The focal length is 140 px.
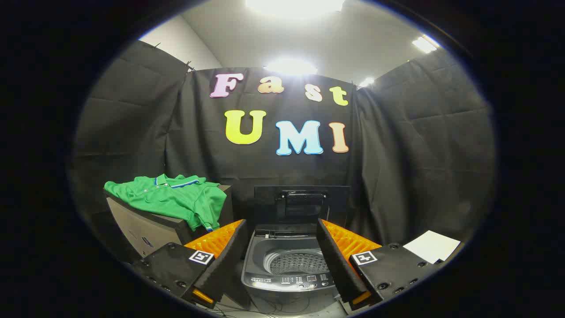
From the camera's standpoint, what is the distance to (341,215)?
1.666 feet

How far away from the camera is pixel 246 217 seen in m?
0.988

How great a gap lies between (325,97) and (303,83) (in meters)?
0.271

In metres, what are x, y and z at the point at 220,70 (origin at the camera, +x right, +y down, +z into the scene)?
(-0.651, -1.075, 1.029)

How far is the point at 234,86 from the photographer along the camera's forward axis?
1062mm

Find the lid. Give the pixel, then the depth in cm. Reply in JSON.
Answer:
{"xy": [301, 204], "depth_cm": 49.9}

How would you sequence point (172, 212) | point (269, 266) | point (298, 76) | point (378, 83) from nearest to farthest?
1. point (172, 212)
2. point (269, 266)
3. point (378, 83)
4. point (298, 76)

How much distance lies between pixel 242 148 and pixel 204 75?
0.987 m

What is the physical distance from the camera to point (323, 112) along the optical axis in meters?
1.181

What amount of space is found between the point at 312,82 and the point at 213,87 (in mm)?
955

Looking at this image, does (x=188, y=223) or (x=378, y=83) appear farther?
(x=378, y=83)

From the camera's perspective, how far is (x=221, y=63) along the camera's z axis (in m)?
2.124

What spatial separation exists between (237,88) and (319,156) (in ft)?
3.264

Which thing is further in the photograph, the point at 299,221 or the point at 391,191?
the point at 391,191

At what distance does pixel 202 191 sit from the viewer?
0.324 metres

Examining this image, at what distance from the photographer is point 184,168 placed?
2.923ft

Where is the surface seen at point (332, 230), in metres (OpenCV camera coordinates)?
(0.043, 0.068, 0.115)

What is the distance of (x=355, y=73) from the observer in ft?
7.492

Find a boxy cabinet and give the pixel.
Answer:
[141,229]
